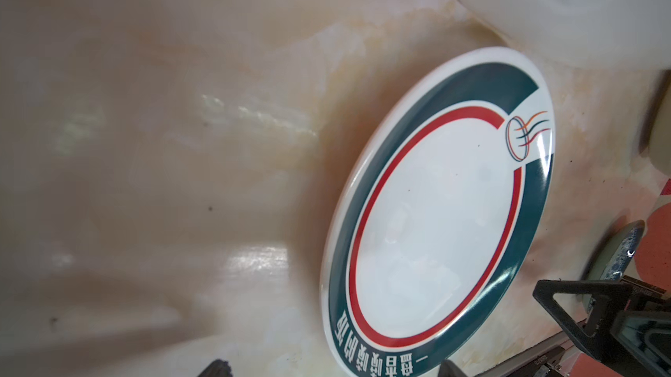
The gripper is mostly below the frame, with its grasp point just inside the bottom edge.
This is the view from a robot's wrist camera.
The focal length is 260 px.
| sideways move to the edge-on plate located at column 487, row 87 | 7.6 cm to the right |
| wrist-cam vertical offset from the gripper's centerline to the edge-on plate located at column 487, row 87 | 8.6 cm up |
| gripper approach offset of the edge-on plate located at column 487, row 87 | 7.6 cm |
